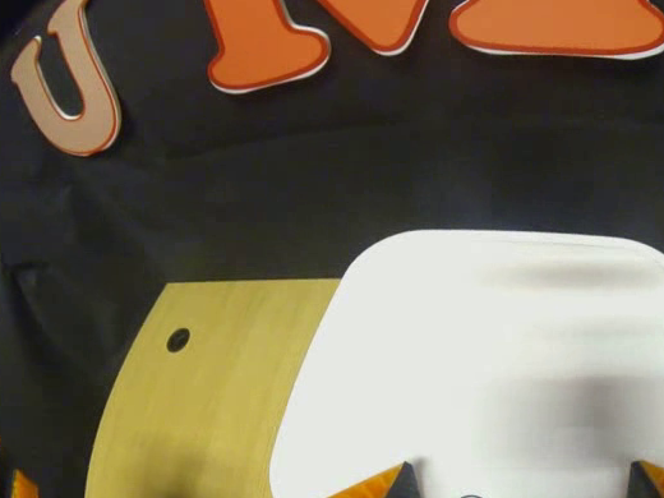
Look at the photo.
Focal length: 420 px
How far off is the surface at [367, 174] from whoever took this picture (centimetres)? Just the number. Answer: 36.5
Identify whichever of the surface at [354, 70] and the surface at [591, 207] lies farther from the camera. Answer: surface at [591, 207]
I'd like the distance from the camera to the surface at [659, 496]. Report lengths in centimetres. Just the number. Answer: 7.2
Where along the depth axis is the surface at [229, 312], counting from the camera (centimetres)? Just the number. Answer: 54.2
Could you estimate how far the surface at [484, 170] is from the camera (centimetres)? Just the number. Answer: 32.8
